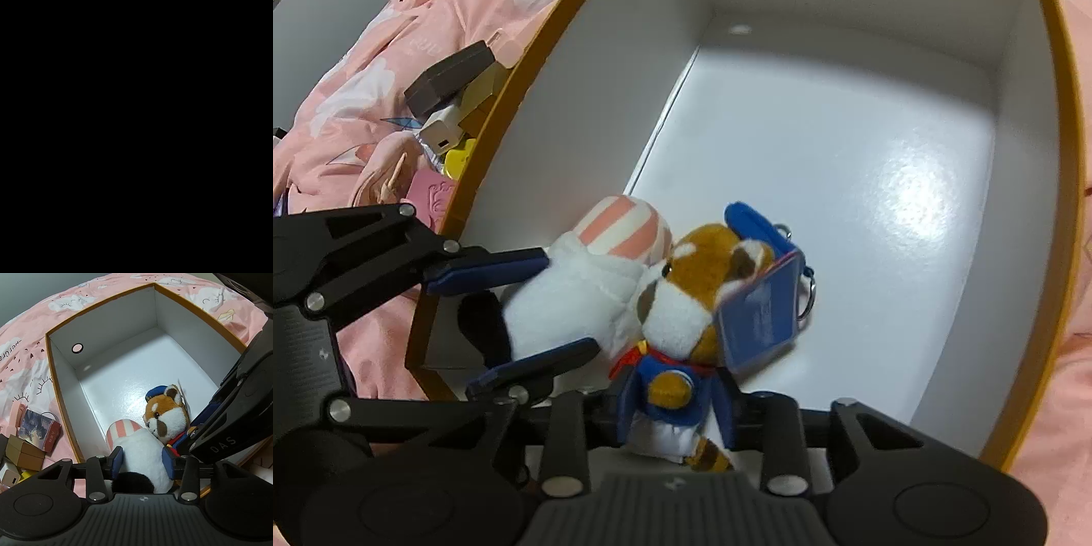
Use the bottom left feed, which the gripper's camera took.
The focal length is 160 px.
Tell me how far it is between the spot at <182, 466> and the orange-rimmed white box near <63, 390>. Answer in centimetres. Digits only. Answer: 16
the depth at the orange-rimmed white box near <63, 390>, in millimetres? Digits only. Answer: 176
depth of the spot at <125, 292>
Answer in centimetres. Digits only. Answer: 22
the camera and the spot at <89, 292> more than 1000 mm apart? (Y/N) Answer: N
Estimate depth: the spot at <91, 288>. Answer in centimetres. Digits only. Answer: 72
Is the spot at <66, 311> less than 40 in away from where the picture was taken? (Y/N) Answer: Y
